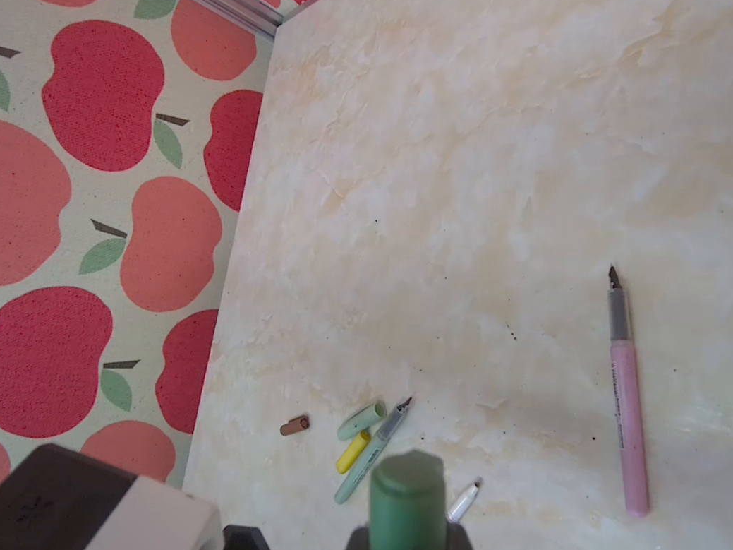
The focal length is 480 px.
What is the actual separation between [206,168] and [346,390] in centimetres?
46.8

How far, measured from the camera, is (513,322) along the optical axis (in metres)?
0.31

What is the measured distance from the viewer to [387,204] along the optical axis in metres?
0.45

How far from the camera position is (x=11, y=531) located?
0.326 feet

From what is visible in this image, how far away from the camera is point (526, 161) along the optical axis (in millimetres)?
327

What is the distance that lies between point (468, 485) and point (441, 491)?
0.27 meters

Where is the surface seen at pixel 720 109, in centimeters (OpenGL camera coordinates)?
(18.6, 8.1, -23.4)

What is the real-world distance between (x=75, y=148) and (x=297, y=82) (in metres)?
0.30

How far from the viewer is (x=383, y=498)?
70 millimetres

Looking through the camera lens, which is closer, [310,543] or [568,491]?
[568,491]

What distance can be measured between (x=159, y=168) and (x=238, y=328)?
25.8cm

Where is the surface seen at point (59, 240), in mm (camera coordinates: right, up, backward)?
(-398, 42, -656)

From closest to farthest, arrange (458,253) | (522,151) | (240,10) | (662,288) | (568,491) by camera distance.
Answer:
1. (662,288)
2. (568,491)
3. (522,151)
4. (458,253)
5. (240,10)

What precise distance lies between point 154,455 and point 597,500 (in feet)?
2.22

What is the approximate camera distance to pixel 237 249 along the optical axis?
70.8cm

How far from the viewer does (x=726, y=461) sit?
20.6cm

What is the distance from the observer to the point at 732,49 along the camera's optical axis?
23.5 cm

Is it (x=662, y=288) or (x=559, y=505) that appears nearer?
(x=662, y=288)

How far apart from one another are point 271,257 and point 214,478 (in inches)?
10.96

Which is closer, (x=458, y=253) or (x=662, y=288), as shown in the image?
(x=662, y=288)

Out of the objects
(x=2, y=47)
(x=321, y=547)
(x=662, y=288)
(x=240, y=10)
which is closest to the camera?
(x=662, y=288)

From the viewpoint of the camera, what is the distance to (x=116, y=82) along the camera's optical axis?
684mm

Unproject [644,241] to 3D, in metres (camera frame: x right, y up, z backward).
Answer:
(0.157, 0.017, -0.254)
